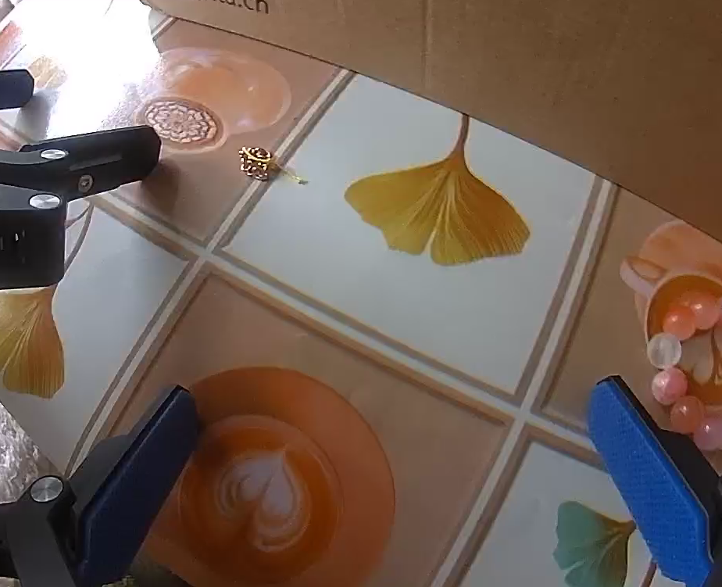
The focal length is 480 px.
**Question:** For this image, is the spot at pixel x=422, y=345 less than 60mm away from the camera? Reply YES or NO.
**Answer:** NO.

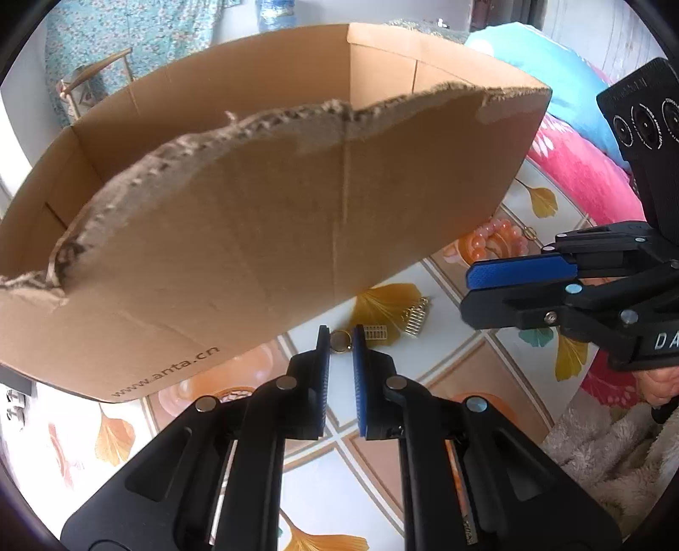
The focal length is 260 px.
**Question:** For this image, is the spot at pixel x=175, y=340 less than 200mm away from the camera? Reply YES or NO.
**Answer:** YES.

